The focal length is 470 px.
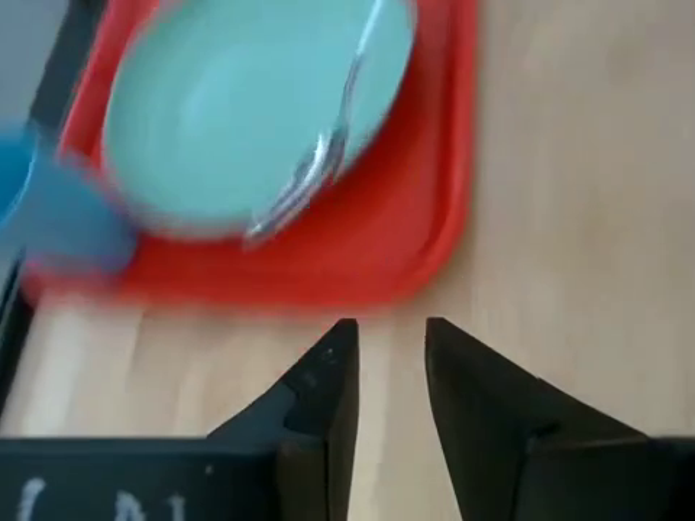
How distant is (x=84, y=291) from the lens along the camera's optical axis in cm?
33.6

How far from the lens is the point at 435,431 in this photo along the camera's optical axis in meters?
0.235

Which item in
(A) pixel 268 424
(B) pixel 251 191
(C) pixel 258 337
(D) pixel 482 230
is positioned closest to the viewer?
(A) pixel 268 424

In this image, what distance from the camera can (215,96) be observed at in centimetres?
37.8

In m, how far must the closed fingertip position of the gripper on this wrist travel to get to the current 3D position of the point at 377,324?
0.158

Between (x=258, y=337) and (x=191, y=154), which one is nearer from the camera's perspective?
(x=258, y=337)

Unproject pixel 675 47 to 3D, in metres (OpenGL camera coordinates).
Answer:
(0.185, 0.121, -0.263)

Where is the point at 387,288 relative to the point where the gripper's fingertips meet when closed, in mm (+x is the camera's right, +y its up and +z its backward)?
(11, 5, -141)

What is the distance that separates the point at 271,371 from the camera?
27.9 cm

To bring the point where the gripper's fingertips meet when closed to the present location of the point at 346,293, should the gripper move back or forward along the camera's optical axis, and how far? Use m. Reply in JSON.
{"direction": "forward", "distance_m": 0.152}

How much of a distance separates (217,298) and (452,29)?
0.785 ft

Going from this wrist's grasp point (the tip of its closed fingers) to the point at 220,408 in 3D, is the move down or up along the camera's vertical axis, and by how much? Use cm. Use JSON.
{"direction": "down", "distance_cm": 6.9}

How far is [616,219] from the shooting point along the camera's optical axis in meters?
0.241

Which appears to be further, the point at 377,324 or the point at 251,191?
the point at 251,191

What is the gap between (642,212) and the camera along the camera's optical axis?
0.238m

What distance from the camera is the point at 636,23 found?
27.7cm

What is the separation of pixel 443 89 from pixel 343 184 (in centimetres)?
9.0

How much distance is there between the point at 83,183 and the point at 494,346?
0.274 metres

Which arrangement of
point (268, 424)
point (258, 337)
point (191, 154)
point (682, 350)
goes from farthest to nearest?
point (191, 154)
point (258, 337)
point (682, 350)
point (268, 424)

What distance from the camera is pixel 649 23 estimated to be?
274 mm

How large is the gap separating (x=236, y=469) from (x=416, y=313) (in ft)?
0.757

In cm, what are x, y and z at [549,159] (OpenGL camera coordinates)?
(11.5, 5.7, -26.6)

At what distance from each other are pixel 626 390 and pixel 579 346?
0.027 metres

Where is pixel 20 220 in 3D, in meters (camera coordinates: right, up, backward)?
(-0.187, 0.023, -0.267)

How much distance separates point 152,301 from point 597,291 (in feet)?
0.874

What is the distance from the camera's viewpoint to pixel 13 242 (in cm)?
27.5
